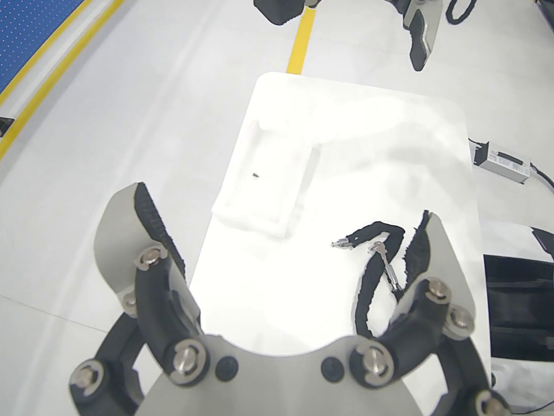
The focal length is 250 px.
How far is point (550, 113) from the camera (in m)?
1.53
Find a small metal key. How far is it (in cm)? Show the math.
Position in the image: (379, 247)
Endpoints: (375, 242), (394, 291)
Apparent size = √((394 − 375)² + (291 − 242)²) = 53 px
True size ≈ 10.1 cm
Distance from the camera = focal length × true size ÷ apparent size = 250 × 10.1 ÷ 53 = 47.6 cm
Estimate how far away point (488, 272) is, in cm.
80.1
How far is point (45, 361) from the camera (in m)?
0.93
